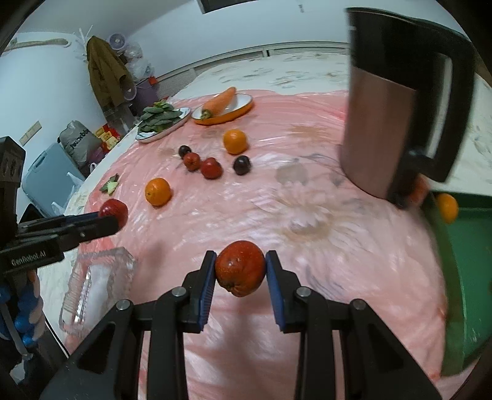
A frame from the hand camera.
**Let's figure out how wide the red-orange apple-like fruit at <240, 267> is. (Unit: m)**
Somewhere near 0.031 meters.

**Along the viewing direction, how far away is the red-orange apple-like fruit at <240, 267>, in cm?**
Somewhere near 10.0 centimeters.

